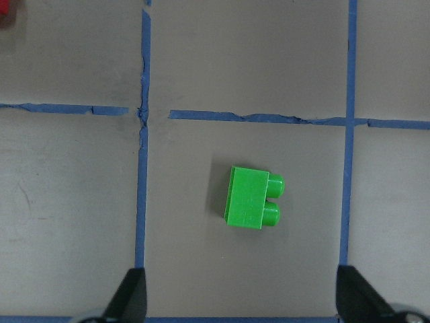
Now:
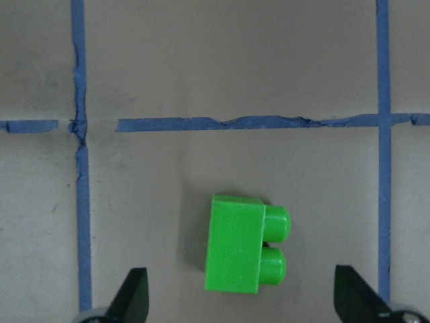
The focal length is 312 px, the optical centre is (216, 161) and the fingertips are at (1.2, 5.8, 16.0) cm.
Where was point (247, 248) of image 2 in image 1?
[255, 199]
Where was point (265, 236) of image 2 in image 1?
[268, 192]
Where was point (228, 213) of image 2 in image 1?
[244, 175]
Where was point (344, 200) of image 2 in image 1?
[320, 174]
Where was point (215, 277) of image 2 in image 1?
[234, 216]
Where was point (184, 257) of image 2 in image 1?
[210, 206]
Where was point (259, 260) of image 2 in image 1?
[263, 207]
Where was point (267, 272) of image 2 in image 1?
[267, 217]
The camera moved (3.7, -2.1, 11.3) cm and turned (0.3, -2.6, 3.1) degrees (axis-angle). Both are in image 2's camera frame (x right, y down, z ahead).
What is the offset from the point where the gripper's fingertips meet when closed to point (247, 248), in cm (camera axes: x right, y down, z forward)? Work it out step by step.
Same point in image 1: (255, 199)
Lens distortion: small
Without the rotation = (255, 199) rotated by (-0.3, 2.6, -3.1) degrees = (272, 198)
Parallax in y = 198 - 248 = -50 px
Pixels from centre = 198 - 161 = 37 px
Depth = (focal length * move down - pixels from centre * move ahead) / parallax = (312 * (-2.1) - 37 * 11.3) / (-50) = (-655.2 - 418.1) / (-50) = -1073.3 / (-50) = 21.5 cm
Right of the camera = (x - centre x) * depth / focal length = (247 - 216) * 21.5 / 312 = 2.1 cm
Down from the camera = (y - centre y) * depth / focal length = (248 - 161) * 21.5 / 312 = 6.0 cm
From the fingertips = (right, down, depth) - fingertips = (2.1, 6.0, 21.5) - (1.2, 5.8, 16.0) = (0.9, 0.2, 5.5) cm
Between the fingers? no
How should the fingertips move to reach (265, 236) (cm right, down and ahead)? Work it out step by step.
Same point in image 1: (268, 192)
Lens distortion: small
Without the rotation = (268, 192) rotated by (-0.3, 2.6, -3.1) degrees = (284, 191)
Parallax in y = 191 - 236 = -45 px
Pixels from centre = 191 - 161 = 30 px
Depth = (focal length * move down - pixels from centre * move ahead) / parallax = (312 * (-2.1) - 30 * 11.3) / (-45) = (-655.2 - 339) / (-45) = -994.2 / (-45) = 22.1 cm
Right of the camera = (x - centre x) * depth / focal length = (265 - 216) * 22.1 / 312 = 3.5 cm
Down from the camera = (y - centre y) * depth / focal length = (236 - 161) * 22.1 / 312 = 5.3 cm
From the fingertips = (right, down, depth) - fingertips = (3.5, 5.3, 22.1) - (1.2, 5.8, 16.0) = (2.3, -0.5, 6.1) cm
Between the fingers? no
